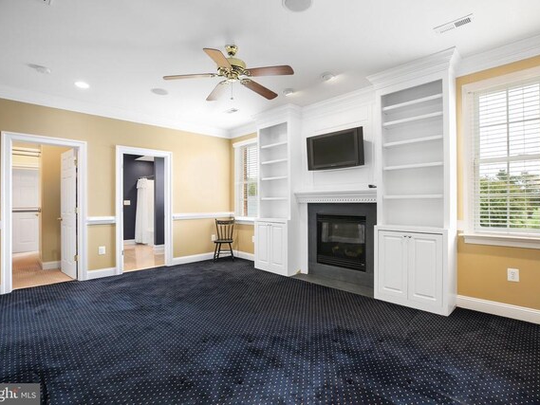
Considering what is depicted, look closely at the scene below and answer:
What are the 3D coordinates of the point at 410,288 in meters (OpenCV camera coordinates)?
(1.59, 0.98, 3.30)

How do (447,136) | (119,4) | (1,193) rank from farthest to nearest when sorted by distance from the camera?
(1,193) > (447,136) > (119,4)

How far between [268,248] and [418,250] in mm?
2491

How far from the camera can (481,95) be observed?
3.17m

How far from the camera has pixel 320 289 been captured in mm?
4017

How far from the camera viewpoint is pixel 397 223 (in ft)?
12.2

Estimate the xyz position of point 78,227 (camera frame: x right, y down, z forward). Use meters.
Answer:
(-2.97, 0.38, 4.68)

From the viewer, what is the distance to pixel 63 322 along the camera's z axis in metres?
3.05

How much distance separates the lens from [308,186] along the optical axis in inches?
190

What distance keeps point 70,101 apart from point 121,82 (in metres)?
1.21

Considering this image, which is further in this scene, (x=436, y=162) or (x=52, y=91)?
(x=52, y=91)

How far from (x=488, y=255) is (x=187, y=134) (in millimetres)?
5155

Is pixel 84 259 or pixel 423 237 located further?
pixel 84 259

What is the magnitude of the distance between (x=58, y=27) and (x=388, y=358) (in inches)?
155

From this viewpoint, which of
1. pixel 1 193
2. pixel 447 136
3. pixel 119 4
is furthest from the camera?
pixel 1 193

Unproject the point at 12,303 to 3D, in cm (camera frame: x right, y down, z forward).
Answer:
(-309, 121, 364)

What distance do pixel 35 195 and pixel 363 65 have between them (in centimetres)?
832

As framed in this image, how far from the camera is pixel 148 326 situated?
9.56 ft

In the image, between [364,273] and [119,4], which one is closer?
[119,4]

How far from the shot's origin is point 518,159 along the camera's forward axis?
2.92 metres

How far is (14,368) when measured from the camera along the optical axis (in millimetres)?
2181

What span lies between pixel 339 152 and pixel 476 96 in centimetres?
172

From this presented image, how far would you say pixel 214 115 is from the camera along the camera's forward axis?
530 centimetres
